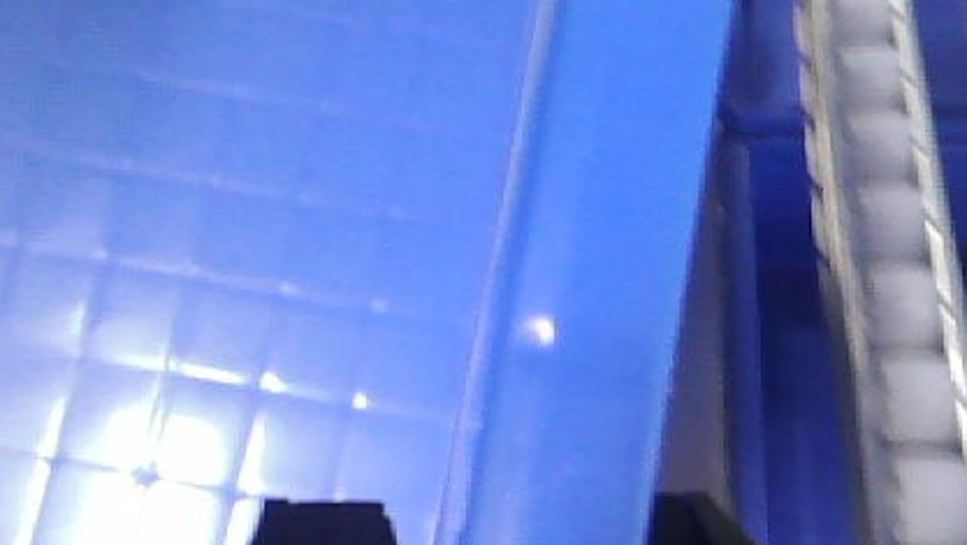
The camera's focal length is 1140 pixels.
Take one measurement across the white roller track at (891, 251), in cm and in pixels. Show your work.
Physical size: about 4.3 cm
Edge pixels: (824, 262), (950, 243)
Apparent size = sqrt((950 - 824)^2 + (262 - 243)^2) = 127 px
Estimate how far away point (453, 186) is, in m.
0.269
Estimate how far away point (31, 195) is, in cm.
26.9
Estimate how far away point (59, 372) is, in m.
0.260
